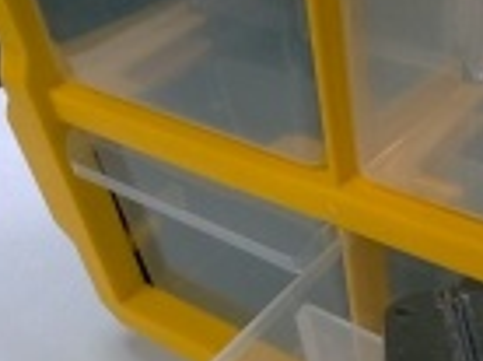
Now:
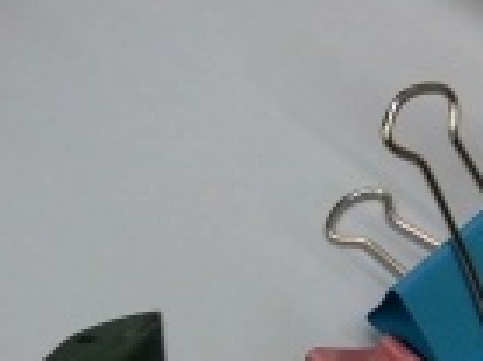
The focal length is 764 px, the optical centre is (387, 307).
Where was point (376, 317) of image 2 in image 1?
out of view
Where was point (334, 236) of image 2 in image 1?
out of view
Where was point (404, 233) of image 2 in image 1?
out of view
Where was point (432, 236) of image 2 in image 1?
out of view
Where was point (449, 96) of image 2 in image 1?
out of view
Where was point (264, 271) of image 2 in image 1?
out of view
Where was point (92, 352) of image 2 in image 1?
on the gripper
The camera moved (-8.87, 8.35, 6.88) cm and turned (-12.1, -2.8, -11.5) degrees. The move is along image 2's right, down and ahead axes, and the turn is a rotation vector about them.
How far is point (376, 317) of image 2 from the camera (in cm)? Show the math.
Match in image 1: out of view, so can't triangulate
Estimated depth ≈ 15.2 cm
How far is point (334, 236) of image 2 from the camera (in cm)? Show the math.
Match in image 1: out of view, so can't triangulate
Estimated depth ≈ 16.9 cm
